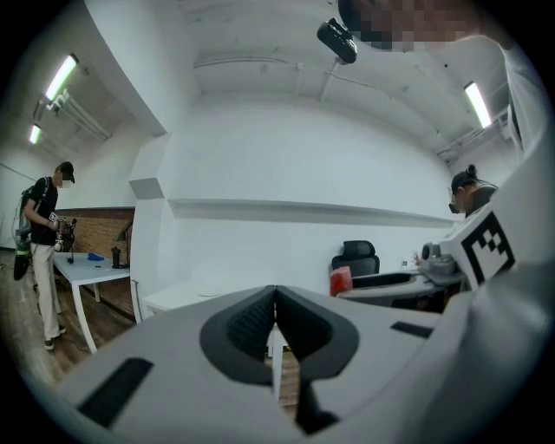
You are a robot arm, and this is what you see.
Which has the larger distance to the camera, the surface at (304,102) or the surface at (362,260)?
The surface at (304,102) is further away.

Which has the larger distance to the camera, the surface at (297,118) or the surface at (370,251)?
The surface at (297,118) is further away.

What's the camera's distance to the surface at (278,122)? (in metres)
Around 1.31 m.

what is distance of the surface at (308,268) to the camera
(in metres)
Its depth is about 1.21 m.

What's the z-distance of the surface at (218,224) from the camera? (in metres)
About 1.21 m from the camera.

